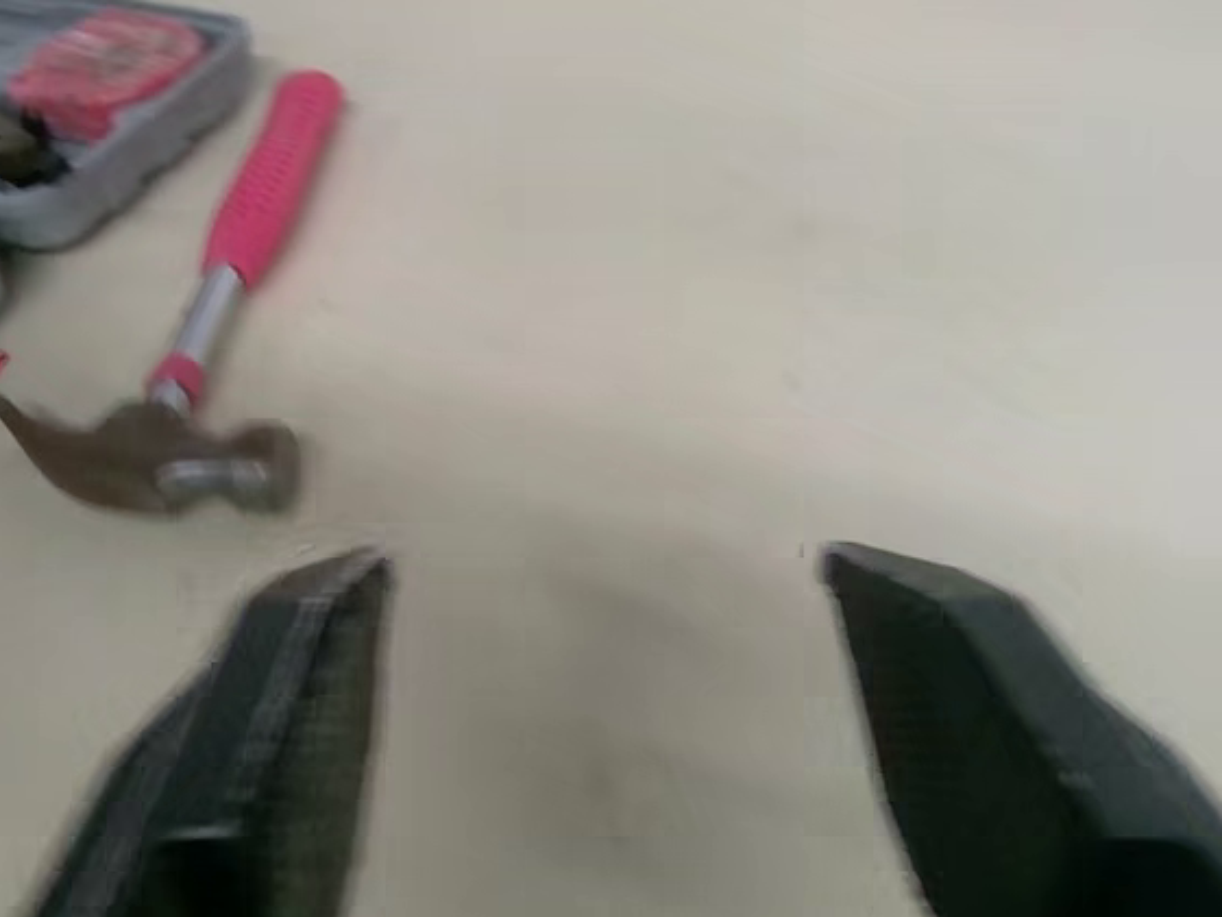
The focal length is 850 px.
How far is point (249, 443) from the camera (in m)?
0.18
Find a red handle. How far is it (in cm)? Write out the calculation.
Position in the image: (255, 218)
Endpoints: (245, 163), (306, 192)
Span in the image = √((306 - 245)² + (192 - 163)²) = 68 px
Real span ≈ 1.9 cm
Depth = focal length × real span / span in the image = 850 × 1.9 / 68 = 23.8 cm
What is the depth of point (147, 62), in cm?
26.8
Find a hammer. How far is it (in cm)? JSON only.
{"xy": [144, 458], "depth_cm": 18.2}
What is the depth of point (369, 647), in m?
0.09
